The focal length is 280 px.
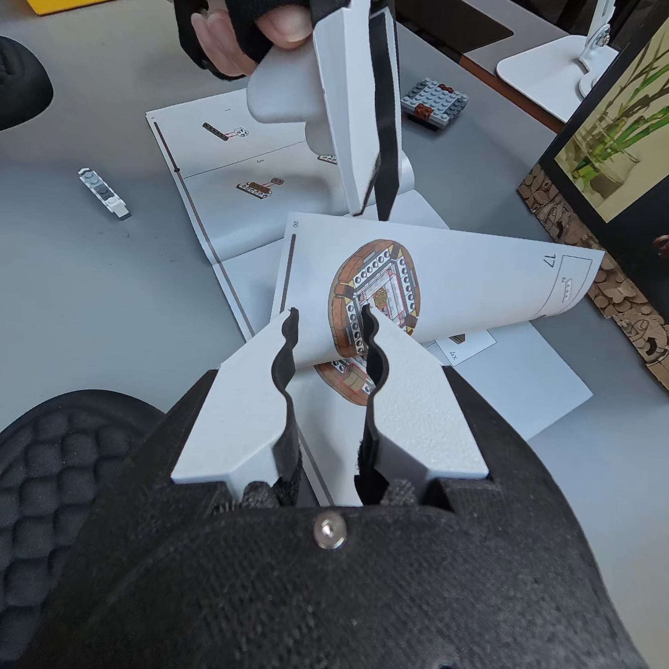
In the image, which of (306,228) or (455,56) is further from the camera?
(455,56)

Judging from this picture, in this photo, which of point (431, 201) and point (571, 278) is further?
point (431, 201)

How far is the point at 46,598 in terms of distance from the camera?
0.114m

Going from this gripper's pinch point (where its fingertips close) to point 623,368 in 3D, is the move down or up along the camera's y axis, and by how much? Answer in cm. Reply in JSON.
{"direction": "down", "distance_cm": 3.6}

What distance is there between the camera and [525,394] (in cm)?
17.4

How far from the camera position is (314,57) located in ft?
0.376

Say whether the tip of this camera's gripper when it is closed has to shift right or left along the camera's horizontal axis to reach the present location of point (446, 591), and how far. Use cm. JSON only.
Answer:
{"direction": "right", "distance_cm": 1.9}

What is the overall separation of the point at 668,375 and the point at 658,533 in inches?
3.56

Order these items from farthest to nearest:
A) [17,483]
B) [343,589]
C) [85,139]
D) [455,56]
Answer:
[455,56] > [85,139] > [17,483] > [343,589]

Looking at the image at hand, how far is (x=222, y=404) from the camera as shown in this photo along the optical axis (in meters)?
0.080

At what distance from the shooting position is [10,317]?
0.179 m

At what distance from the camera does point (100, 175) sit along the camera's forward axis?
0.230 meters

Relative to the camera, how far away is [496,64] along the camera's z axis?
1.054ft

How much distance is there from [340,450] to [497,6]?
59.4 centimetres

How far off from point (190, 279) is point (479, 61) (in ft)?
1.323

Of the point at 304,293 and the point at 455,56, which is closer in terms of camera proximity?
the point at 304,293

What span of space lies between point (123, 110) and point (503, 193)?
354 millimetres

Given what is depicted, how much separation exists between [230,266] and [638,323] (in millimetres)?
274

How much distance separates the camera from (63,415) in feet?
0.462

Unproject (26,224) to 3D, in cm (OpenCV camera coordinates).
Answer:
(-22.8, -8.1, 20.7)

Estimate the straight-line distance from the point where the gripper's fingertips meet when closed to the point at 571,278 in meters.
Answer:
0.134

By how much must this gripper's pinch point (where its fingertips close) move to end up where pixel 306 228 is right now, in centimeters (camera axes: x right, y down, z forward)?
(-1.4, -4.6, 0.4)

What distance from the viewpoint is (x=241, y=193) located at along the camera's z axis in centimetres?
22.1

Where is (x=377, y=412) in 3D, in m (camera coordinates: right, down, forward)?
(0.012, 0.022, 0.078)

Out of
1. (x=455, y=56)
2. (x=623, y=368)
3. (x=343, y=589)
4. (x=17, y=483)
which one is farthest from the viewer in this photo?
(x=455, y=56)

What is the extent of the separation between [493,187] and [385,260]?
0.166 metres

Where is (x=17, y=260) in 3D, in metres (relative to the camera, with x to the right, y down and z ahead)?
(-0.221, -0.052, 0.196)
